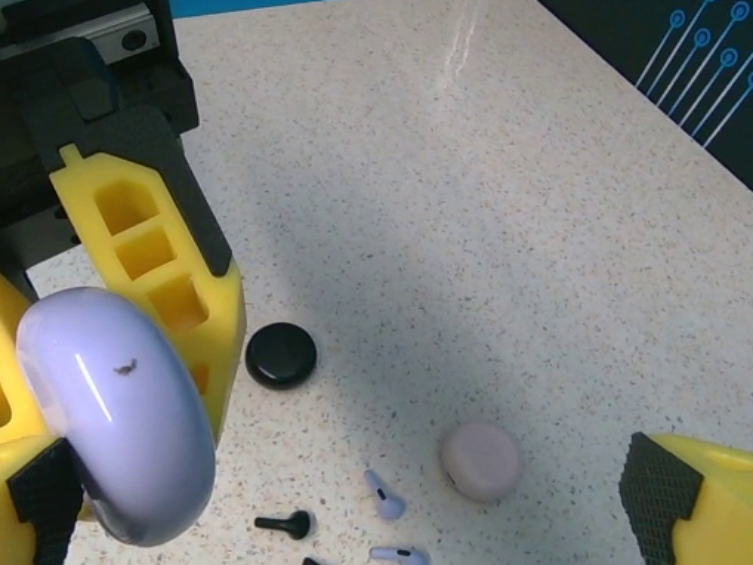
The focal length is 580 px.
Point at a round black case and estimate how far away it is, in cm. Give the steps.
Position in the image: (280, 355)
Edge pixels: (281, 323), (281, 389)
Apparent span = 389 - 323 = 66 px
Physical span ≈ 4.6 cm
Depth = focal length × physical span / apparent span = 580 × 4.6 / 66 = 40.4 cm
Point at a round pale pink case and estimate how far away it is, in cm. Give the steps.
Position in the image: (483, 457)
Edge pixels: (454, 486), (508, 433)
Apparent span = √((508 - 454)² + (486 - 433)²) = 76 px
Physical span ≈ 4.9 cm
Depth = focal length × physical span / apparent span = 580 × 4.9 / 76 = 37.4 cm
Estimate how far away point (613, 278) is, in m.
0.489
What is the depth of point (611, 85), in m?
0.674
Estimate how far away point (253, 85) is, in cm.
60.7
